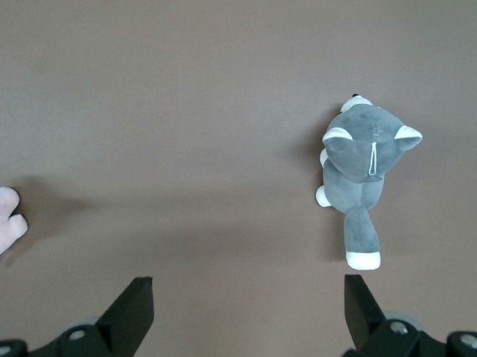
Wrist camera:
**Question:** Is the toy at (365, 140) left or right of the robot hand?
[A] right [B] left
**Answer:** A

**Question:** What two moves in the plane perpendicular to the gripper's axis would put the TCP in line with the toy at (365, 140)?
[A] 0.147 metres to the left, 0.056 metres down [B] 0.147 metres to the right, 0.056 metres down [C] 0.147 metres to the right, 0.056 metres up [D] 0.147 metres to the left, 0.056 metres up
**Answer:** C

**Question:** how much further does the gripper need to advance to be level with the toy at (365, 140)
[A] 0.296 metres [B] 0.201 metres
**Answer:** A

